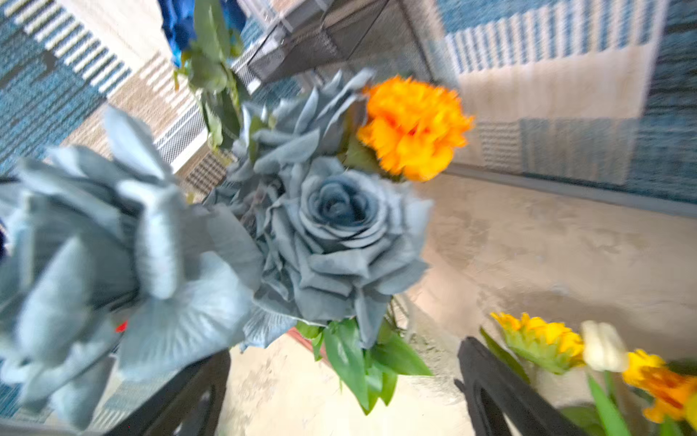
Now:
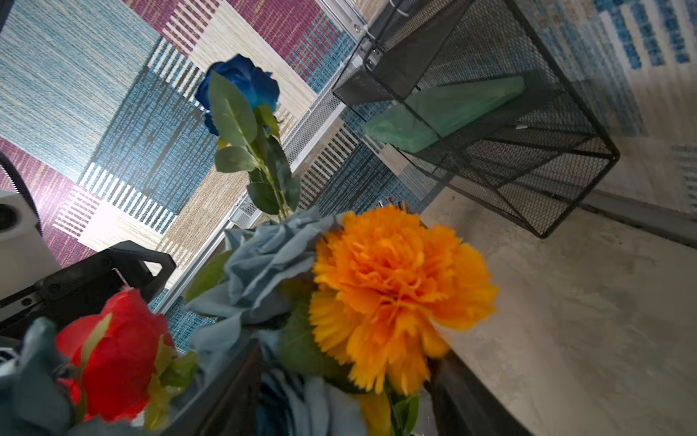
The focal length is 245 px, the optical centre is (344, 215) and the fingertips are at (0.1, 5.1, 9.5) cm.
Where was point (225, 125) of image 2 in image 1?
[204, 33]
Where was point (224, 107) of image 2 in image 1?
[207, 16]
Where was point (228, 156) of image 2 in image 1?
[200, 67]
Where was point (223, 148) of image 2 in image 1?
[196, 58]
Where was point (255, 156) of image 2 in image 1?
[228, 74]
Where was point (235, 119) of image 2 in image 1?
[214, 31]
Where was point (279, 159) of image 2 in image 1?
[242, 92]
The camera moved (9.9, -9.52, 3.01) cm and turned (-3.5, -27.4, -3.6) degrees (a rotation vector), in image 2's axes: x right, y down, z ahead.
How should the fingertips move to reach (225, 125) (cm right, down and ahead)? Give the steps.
Match in image 1: (204, 33)
Lens distortion: small
With the camera's turn undone = (204, 33) rotated by (3.5, 27.4, 3.6) degrees = (342, 30)
Disparity in x = 342 - 225 = 117 px
Pixels from centre = 342 - 344 = -2 px
Depth = (focal length * move right - pixels from centre * move ahead) / disparity = (245 * 9.9 - (-2) * 3.01) / 117 = (2425.5 - (-6.02)) / 117 = 2431.52 / 117 = 20.8 cm
Right of the camera ≈ -10.2 cm
Down from the camera ≈ -7.2 cm
From the fingertips = (right, down, depth) - fingertips = (-10.2, -7.2, 20.8) - (0.1, 5.1, 9.5) = (-10.3, -12.3, 11.3) cm
Between the fingers? no
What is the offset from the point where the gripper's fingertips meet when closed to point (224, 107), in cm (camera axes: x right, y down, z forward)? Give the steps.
Match in image 1: (207, 16)
Lens distortion: small
With the camera's turn undone = (207, 16) rotated by (3.5, 27.4, 3.6) degrees = (345, 12)
Disparity in x = 345 - 224 = 121 px
Pixels from centre = 345 - 344 = 1 px
Depth = (focal length * move right - pixels from centre * move ahead) / disparity = (245 * 9.9 - 1 * 3.01) / 121 = (2425.5 - 3.01) / 121 = 2422.49 / 121 = 20.0 cm
Right of the camera ≈ -9.8 cm
Down from the camera ≈ -8.3 cm
From the fingertips = (right, down, depth) - fingertips = (-9.8, -8.3, 20.0) - (0.1, 5.1, 9.5) = (-9.9, -13.4, 10.5) cm
Between the fingers? no
